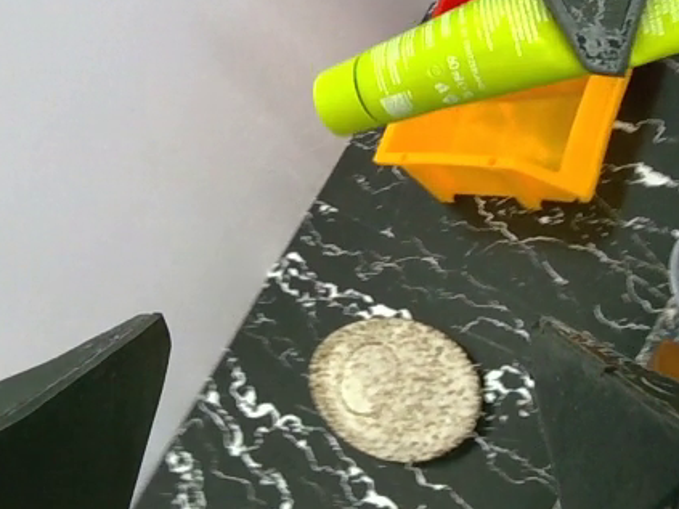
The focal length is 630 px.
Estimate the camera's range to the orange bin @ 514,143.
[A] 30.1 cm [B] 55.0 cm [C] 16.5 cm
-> [B] 55.0 cm
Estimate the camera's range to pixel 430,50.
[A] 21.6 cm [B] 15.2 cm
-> [A] 21.6 cm
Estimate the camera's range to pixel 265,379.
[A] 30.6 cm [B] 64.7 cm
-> [B] 64.7 cm
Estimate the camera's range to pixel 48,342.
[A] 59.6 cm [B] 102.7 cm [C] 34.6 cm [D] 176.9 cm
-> [A] 59.6 cm
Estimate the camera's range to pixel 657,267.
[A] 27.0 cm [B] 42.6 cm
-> [B] 42.6 cm
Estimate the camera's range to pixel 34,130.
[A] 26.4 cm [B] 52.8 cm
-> [B] 52.8 cm
